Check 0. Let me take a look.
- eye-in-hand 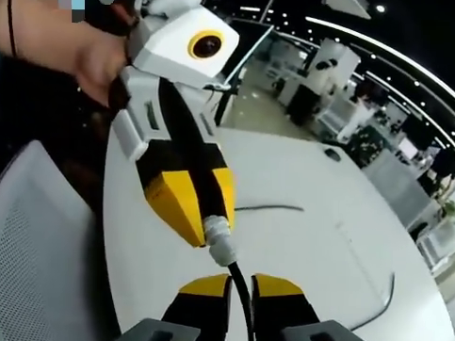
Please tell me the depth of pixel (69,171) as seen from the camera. Pixel (69,171) sits 48.9 cm from the camera.
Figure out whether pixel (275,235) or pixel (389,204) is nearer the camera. Of pixel (389,204) and pixel (275,235), the lower depth value goes to pixel (275,235).
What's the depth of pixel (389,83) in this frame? The depth of pixel (389,83) is 372.8 cm.
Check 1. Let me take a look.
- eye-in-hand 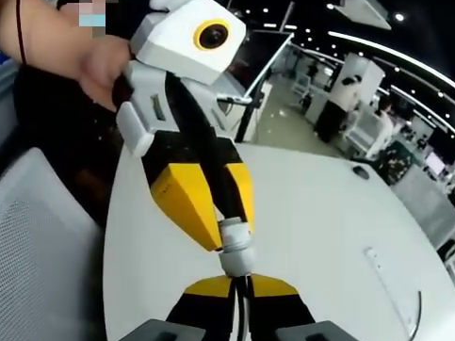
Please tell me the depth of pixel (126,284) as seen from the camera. In camera coordinates, pixel (126,284) has a depth of 22.5 cm.
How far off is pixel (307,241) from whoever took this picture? In this image, the depth of pixel (307,241) is roughly 38.8 cm.
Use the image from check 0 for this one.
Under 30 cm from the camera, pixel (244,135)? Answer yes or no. no
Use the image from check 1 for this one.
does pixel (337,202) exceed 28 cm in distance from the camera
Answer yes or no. yes
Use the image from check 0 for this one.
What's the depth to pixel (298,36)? Pixel (298,36) sits 446.7 cm from the camera.
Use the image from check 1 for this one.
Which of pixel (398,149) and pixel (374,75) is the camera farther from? Given pixel (398,149) and pixel (374,75), the farther one from the lens is pixel (374,75).
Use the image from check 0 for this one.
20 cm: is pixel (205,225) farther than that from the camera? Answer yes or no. no
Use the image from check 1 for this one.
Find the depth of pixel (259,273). The photo places pixel (259,273) at a depth of 30.3 cm.
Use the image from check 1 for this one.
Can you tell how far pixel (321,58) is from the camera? Pixel (321,58) lies at roughly 444.9 cm from the camera.
